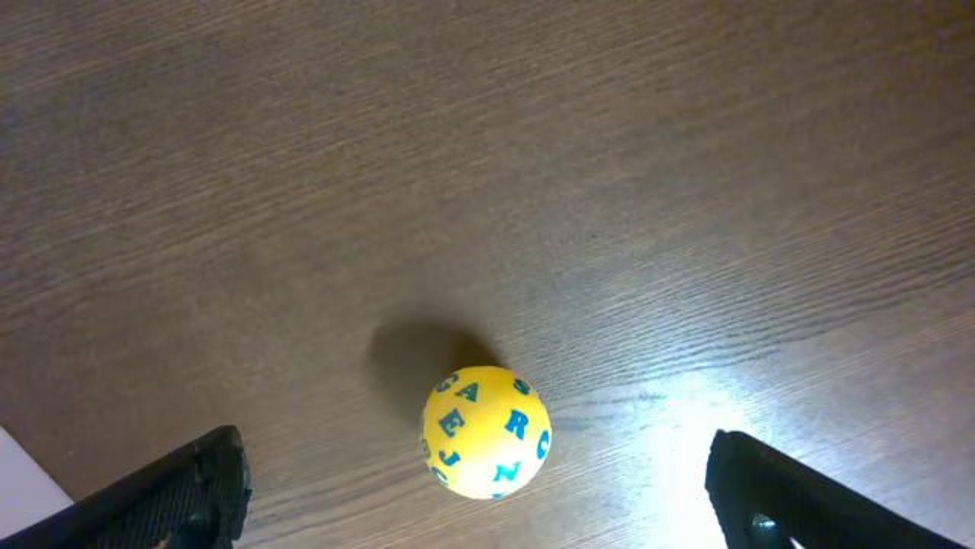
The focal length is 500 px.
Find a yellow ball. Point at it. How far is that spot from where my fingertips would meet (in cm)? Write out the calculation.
Where the fingertips would meet: at (482, 454), depth ~ 9.5 cm
Yellow ball: at (485, 427), depth ~ 22.7 cm
Ahead = object depth - fingertip depth = 22.7 - 9.5 = 13.2 cm
Right of the fingertips ~ 0.1 cm
Down from the fingertips ~ 3.6 cm
Straight-line distance = sqrt(ahead**2 + right**2 + down**2) = sqrt(13.2**2 + 0.1**2 + 3.6**2) = 13.7 cm
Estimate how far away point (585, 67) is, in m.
0.266
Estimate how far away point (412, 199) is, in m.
0.267
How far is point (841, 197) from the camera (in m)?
0.292
